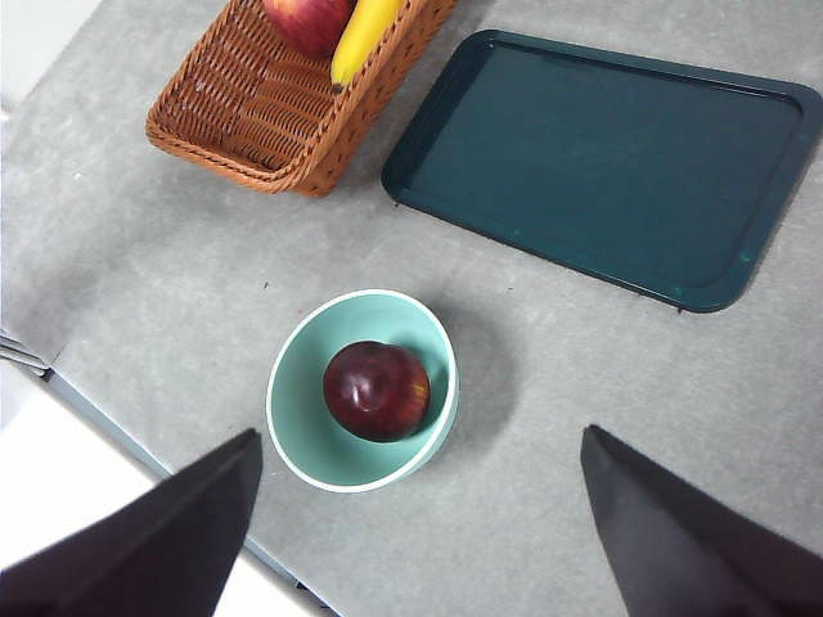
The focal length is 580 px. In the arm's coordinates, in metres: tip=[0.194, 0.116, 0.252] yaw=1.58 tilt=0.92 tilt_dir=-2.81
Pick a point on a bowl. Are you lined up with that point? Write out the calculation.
Bowl: at (298, 424)
Going straight down, the gripper lands at: (583, 546)
Error right in the picture ≈ -0.151 m
Error up in the picture ≈ 0.067 m
Picture right, in the arm's axes = (cos(yaw), sin(yaw)) = (cos(1.58), sin(1.58)) = (-0.009, 1.000)
Picture up, in the arm's axes = (-sin(yaw), cos(yaw)) = (-1.000, -0.009)
Move = error right * picture right + error up * picture up = -0.151 * (-0.009, 1.000) + 0.067 * (-1.000, -0.009) = (-0.066, -0.152) m
New position = tip + move = (0.194, 0.116) + (-0.066, -0.152) = (0.128, -0.036) m
Distance to move = sqrt((-0.066)^2 + (-0.152)^2) = 0.166 m
Lined up (within 0.02 m)? 0.166 >= 0.02, so no
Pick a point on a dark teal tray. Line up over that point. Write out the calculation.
Dark teal tray: at (605, 167)
Going straight down, the gripper lands at: (583, 546)
Error right in the picture ≈ 0.046 m
Error up in the picture ≈ 0.233 m
Picture right, in the arm's axes = (cos(yaw), sin(yaw)) = (cos(1.58), sin(1.58)) = (-0.009, 1.000)
Picture up, in the arm's axes = (-sin(yaw), cos(yaw)) = (-1.000, -0.009)
Move = error right * picture right + error up * picture up = 0.046 * (-0.009, 1.000) + 0.233 * (-1.000, -0.009) = (-0.233, 0.044) m
New position = tip + move = (0.194, 0.116) + (-0.233, 0.044) = (-0.039, 0.160) m
Distance to move = sqrt((-0.233)^2 + 0.044^2) = 0.237 m
Lined up to begin with (within 0.02 m)? 0.237 >= 0.02, so no
